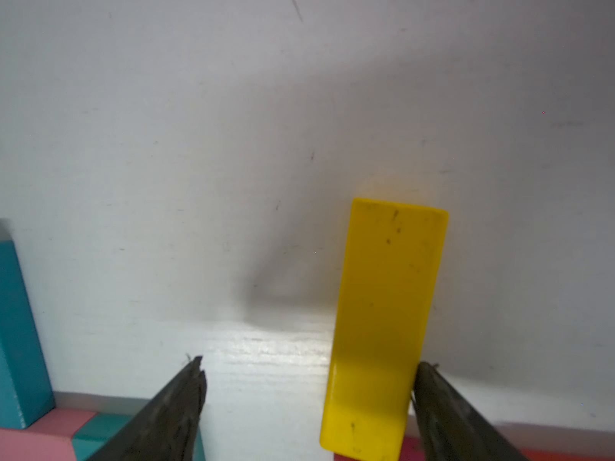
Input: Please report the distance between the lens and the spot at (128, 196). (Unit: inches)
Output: 4.4 in
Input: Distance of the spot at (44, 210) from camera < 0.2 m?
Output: Yes
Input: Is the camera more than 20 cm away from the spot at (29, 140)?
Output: No
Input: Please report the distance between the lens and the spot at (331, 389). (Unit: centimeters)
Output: 9.9 cm
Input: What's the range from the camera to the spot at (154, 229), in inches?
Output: 4.5 in
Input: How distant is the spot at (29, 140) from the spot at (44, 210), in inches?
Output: 1.2 in
